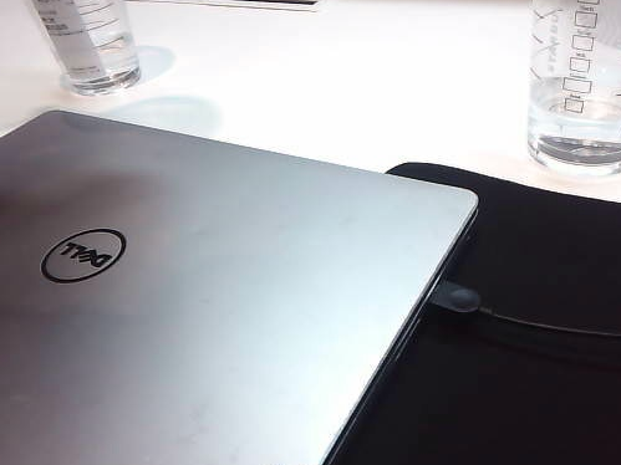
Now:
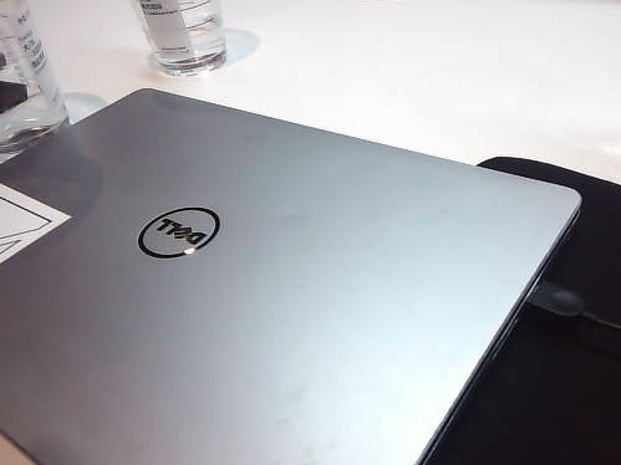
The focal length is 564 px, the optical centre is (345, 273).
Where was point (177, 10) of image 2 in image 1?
[83, 30]
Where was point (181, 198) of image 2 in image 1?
[86, 220]
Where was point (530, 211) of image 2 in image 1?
[431, 214]
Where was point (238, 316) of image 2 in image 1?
[143, 336]
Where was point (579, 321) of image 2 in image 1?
[477, 316]
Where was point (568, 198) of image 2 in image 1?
[465, 199]
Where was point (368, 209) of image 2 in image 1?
[277, 220]
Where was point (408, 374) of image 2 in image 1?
[312, 381]
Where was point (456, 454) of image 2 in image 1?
[361, 455]
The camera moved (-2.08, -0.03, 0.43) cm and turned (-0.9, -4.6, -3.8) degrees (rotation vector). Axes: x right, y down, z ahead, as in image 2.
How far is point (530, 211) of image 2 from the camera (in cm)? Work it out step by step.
Match in image 1: (431, 214)
Lens distortion: small
Corrected for the turn = (431, 214) rotated by (0.9, 4.6, 3.8) degrees = (482, 211)
Parallax in x = 482 - 530 = -48 px
Pixels from centre = 482 - 345 = 137 px
Depth = (focal length * move right - pixels from centre * move ahead) / parallax = (564 * (-2.08) - 137 * 0.43) / (-48) = (-1173.12 - 58.91) / (-48) = -1232.03 / (-48) = 25.7 cm
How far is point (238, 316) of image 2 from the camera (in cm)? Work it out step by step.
Match in image 1: (143, 336)
Lens distortion: small
Corrected for the turn = (143, 336) rotated by (0.9, 4.6, 3.8) degrees = (190, 314)
Parallax in x = 190 - 238 = -48 px
Pixels from centre = 190 - 345 = -155 px
Depth = (focal length * move right - pixels from centre * move ahead) / parallax = (564 * (-2.08) - (-155) * 0.43) / (-48) = (-1173.12 - (-66.65)) / (-48) = -1106.47 / (-48) = 23.1 cm
